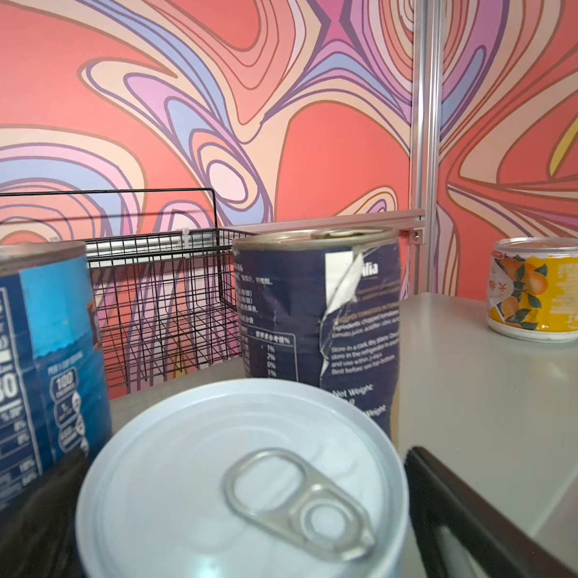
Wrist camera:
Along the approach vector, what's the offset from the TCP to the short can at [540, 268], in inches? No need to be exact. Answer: It's 7in.
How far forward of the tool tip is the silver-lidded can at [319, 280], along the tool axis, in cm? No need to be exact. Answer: 4cm in the pointing direction.
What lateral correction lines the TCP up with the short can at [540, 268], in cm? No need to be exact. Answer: 24cm to the right to line up with the short can at [540, 268].
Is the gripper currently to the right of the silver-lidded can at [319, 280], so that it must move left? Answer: no
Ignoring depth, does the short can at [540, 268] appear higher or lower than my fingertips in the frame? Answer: In the frame, the short can at [540, 268] appears higher than the fingertips.
